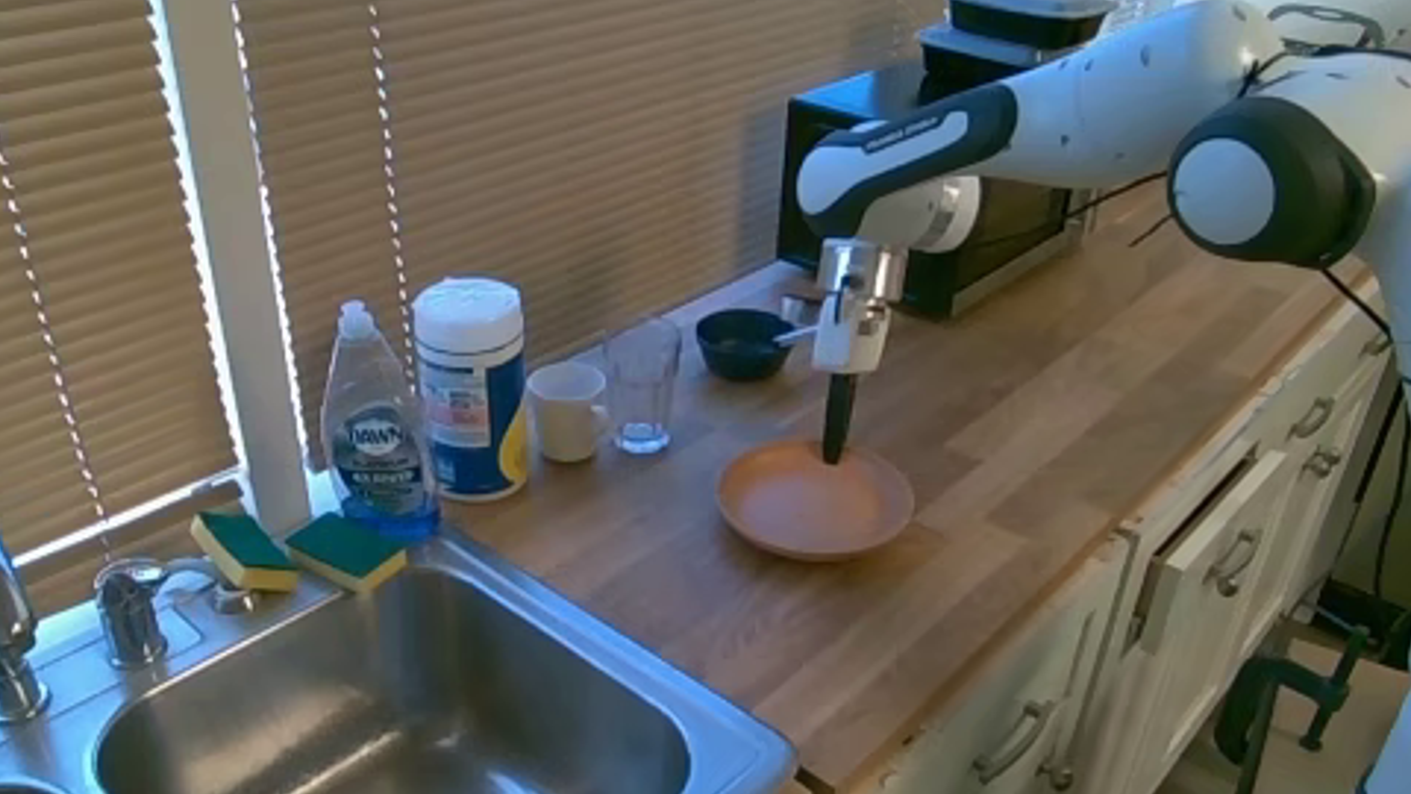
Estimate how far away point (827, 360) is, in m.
1.148
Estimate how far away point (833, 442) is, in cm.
124.2
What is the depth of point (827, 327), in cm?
114.9
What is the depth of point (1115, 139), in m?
0.870
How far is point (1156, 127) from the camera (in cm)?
84.2
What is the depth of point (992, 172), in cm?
95.3
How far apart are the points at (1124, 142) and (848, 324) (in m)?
0.326
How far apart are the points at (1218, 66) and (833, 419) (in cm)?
52.5
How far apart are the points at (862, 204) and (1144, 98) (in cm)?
26.1
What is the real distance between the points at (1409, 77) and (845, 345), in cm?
49.7
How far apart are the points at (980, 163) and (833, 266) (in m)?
0.264
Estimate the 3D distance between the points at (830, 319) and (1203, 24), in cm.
42.2
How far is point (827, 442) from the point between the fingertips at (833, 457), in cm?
2.0
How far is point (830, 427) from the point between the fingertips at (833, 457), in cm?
3.5
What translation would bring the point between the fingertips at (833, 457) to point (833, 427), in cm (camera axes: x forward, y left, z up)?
-1.5, 0.3, 3.1
